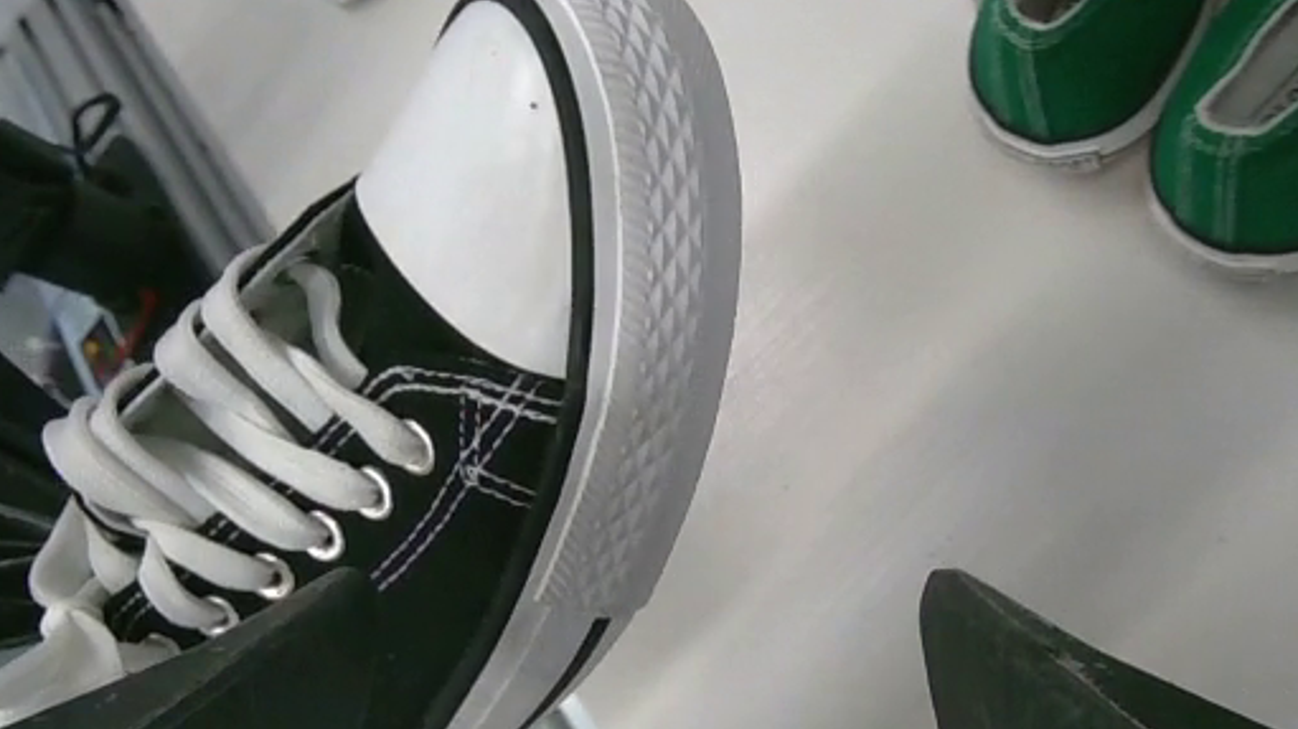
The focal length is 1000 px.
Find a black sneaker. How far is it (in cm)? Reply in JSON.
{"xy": [445, 392], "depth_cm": 16.1}
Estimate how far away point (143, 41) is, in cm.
66.7
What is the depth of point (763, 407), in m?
0.394
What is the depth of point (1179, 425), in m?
0.321
